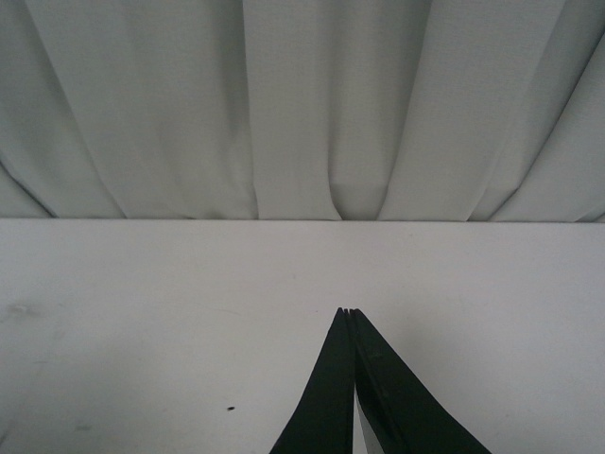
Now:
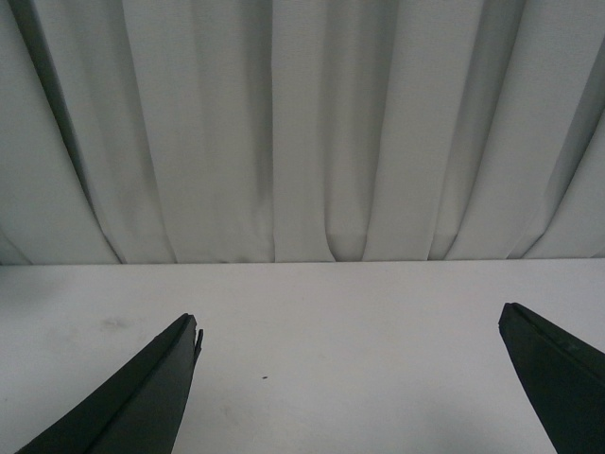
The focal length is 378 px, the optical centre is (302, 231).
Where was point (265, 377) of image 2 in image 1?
[231, 408]
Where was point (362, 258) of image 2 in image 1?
[378, 216]
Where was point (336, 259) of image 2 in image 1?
[342, 217]
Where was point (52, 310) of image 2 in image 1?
out of view
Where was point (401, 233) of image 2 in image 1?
[439, 185]
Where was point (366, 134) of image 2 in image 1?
[402, 20]
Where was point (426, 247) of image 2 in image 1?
[471, 206]
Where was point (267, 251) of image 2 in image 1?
[246, 204]
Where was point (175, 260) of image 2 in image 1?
[122, 214]
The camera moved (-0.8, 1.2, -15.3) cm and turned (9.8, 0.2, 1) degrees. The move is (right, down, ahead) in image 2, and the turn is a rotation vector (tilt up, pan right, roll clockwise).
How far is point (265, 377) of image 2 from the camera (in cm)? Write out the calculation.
Match in image 1: (231, 408)
Lens distortion: small
Corrected for the turn = (231, 408) rotated by (-9.8, -0.2, -1) degrees = (226, 496)
Disparity in y = 496 − 377 = 119 px
Pixels from centre = 496 − 231 = 265 px
Depth = (focal length × move down − pixels from centre × move ahead) / disparity = (378 × 1.2 − 265 × (-15.3)) / 119 = (453.6 − (-4054.5)) / 119 = 4508.1 / 119 = 37.9 cm
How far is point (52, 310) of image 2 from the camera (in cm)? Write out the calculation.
Match in image 1: out of view, so can't triangulate
Depth ≈ 46.9 cm
